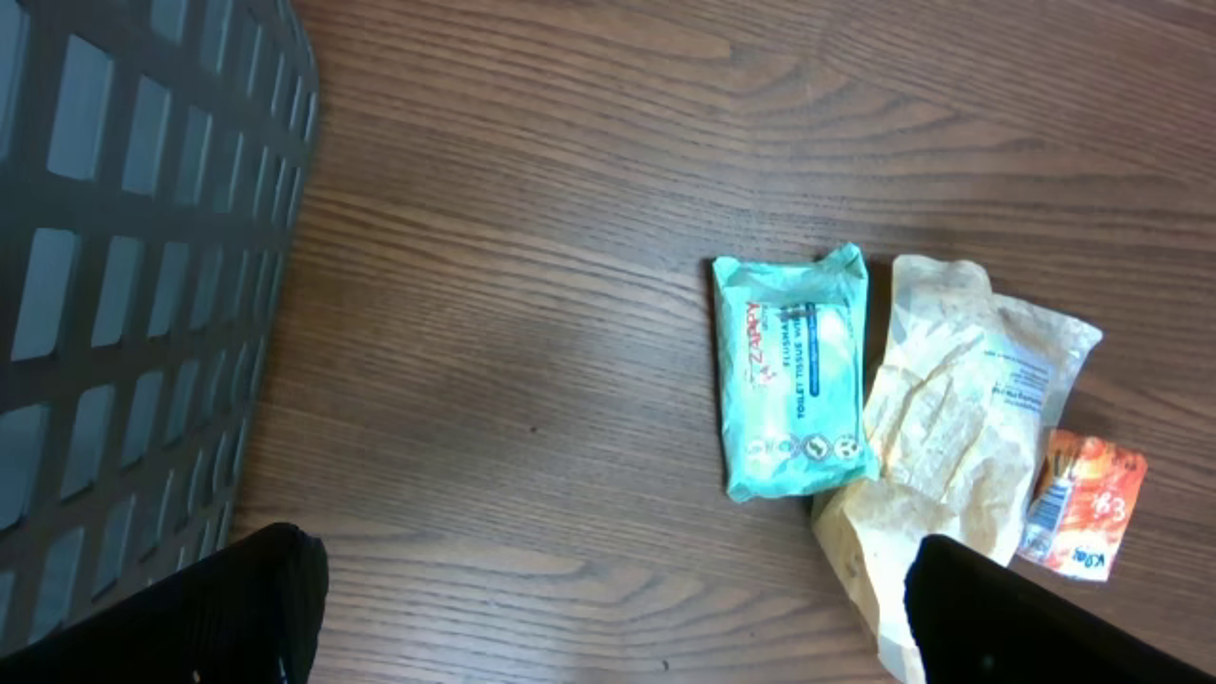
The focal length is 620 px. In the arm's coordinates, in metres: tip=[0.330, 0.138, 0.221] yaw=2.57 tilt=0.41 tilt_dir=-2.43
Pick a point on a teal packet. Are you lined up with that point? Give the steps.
Teal packet: pixel (791, 304)
Where the gripper would land: (557, 379)
Error right in the picture ~ 0.114 m
Error up in the picture ~ 0.040 m
Picture right, in the arm's axes = (cos(yaw), sin(yaw)) = (cos(2.57), sin(2.57)) = (-0.841, 0.541)
Picture up, in the arm's axes = (-sin(yaw), cos(yaw)) = (-0.541, -0.841)
Move = error right * picture right + error up * picture up = 0.114 * (-0.841, 0.541) + 0.040 * (-0.541, -0.841) = (-0.118, 0.028) m
New position = tip + move = (0.330, 0.138) + (-0.118, 0.028) = (0.212, 0.166) m
Distance to move = sqrt((-0.118)**2 + 0.028**2) = 0.121 m
Lined up (within 0.02 m)? 0.121 >= 0.02, so no
